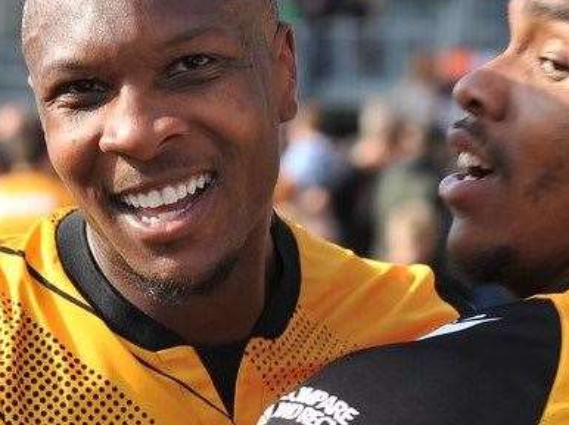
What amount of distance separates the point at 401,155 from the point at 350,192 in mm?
655

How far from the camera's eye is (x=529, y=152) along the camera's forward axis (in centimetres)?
240

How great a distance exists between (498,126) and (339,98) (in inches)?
989

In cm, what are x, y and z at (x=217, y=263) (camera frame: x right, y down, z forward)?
(-9, 7, 245)

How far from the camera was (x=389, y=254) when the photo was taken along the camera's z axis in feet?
30.7

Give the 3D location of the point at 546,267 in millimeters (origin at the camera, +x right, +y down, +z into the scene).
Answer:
(338, 72, 2461)

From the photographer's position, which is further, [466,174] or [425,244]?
[425,244]

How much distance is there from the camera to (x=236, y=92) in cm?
244

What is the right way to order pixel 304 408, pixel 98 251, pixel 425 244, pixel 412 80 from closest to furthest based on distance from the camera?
pixel 304 408, pixel 98 251, pixel 425 244, pixel 412 80

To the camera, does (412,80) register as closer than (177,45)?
No

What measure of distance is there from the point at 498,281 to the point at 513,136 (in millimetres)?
212

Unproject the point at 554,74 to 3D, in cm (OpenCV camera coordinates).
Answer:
(34, -17, 240)

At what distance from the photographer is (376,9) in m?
28.8

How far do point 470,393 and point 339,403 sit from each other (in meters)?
0.15

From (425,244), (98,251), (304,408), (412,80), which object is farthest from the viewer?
(412,80)

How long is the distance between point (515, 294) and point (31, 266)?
0.64 meters

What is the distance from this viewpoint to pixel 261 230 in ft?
8.43

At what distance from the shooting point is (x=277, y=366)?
2.50 m

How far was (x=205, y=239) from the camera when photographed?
8.00 feet

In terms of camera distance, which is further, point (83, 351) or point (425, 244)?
point (425, 244)

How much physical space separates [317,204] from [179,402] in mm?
10455

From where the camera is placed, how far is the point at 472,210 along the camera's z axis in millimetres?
2481

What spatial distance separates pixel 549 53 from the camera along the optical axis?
2409 mm
